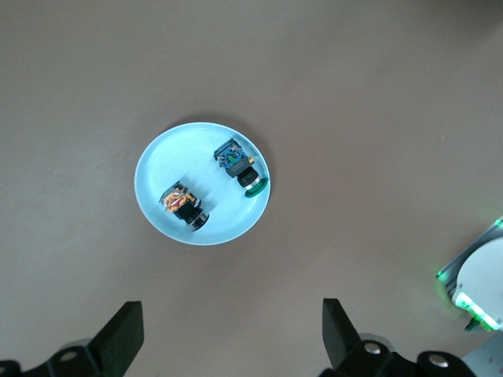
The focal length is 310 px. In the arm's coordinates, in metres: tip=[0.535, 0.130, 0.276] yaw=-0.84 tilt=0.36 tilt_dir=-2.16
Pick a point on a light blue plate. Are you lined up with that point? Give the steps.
Light blue plate: at (178, 155)
Where the gripper would land: (227, 156)
Error right in the picture ≈ -0.066 m
Error up in the picture ≈ -0.003 m
Picture right, in the arm's axes = (cos(yaw), sin(yaw)) = (cos(-0.84), sin(-0.84)) = (0.667, -0.745)
Picture up, in the arm's axes = (-sin(yaw), cos(yaw)) = (0.745, 0.667)
Move = error right × picture right + error up × picture up = -0.066 × (0.667, -0.745) + (-0.003) × (0.745, 0.667) = (-0.046, 0.047) m
Target = tip + move = (0.535, 0.130) + (-0.046, 0.047) = (0.489, 0.177) m
Length of the move = √((-0.046)² + 0.047²) = 0.066 m
Lined up (within 0.02 m)? 0.066 ≥ 0.02, so no
